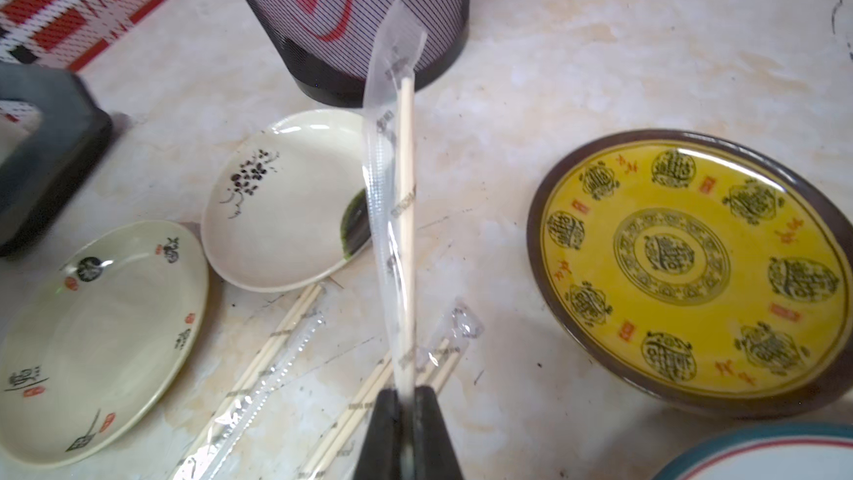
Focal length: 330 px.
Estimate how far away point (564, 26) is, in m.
0.31
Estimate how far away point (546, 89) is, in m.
0.28
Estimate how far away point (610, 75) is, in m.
0.27
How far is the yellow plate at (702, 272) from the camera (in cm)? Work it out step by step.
Real size ~ 15.2 cm
Edge pixels: (699, 134), (699, 409)
Size in pixels = 409 - 134 = 275 px
Distance = focal length * real size / size in pixels = 330 * 15.2 / 275 = 18.2 cm
